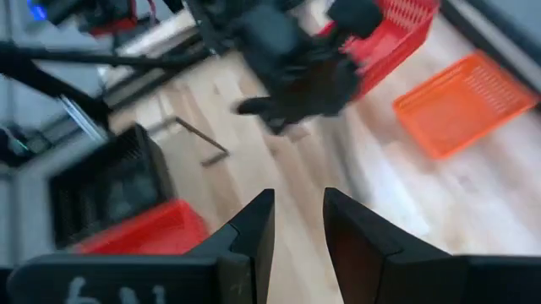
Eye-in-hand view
(1) Which direction, right or left, gets the black basket at (115, 184) over to the red basket at (407, 21)?
A) right
B) left
Solution: A)
(2) For moving the red basket at (407, 21) to the black basket at (115, 184), state the direction in the image: up or down.
A) down
B) up
Solution: A)
